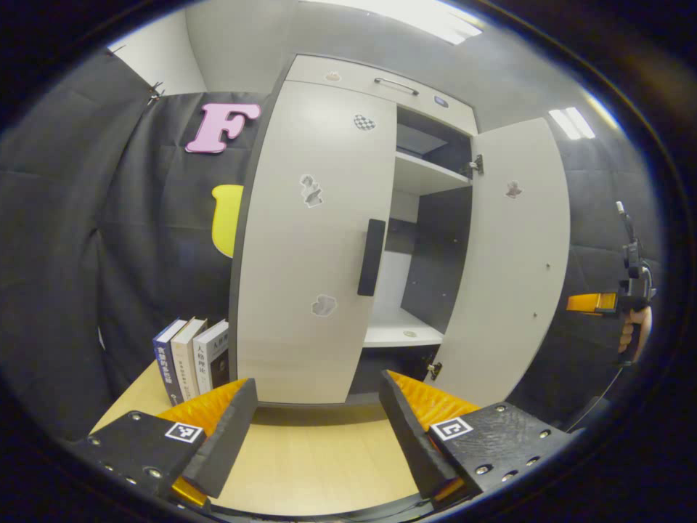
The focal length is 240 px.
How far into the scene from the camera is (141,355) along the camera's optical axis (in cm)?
73.1

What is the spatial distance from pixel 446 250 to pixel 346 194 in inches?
16.00

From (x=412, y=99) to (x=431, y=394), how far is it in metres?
0.74

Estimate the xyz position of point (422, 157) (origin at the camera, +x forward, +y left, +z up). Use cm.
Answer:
(83.0, -31.5, 47.3)

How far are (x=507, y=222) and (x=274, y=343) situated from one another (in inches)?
24.85

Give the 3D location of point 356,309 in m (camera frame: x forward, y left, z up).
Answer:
(0.512, -0.019, -0.123)

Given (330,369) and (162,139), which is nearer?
(330,369)

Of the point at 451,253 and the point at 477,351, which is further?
the point at 451,253

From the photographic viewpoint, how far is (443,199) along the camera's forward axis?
719mm

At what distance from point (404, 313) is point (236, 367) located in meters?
0.61

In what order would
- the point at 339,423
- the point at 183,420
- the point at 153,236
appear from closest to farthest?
the point at 183,420, the point at 339,423, the point at 153,236

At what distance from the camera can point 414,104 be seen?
1.621ft

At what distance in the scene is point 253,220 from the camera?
0.42 metres

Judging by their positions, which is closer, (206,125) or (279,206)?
(279,206)

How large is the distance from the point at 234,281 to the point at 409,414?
1.390ft

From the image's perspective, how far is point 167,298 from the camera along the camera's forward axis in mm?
811

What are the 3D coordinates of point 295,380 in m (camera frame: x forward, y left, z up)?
(0.494, 0.120, -0.334)

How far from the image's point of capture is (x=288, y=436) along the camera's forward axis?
47.6cm

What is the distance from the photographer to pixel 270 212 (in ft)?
1.40

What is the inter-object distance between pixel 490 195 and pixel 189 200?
1.13 m

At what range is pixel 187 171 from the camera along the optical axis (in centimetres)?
80.2

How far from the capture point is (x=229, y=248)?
0.90m

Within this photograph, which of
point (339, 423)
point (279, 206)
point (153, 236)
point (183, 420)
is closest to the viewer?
point (183, 420)
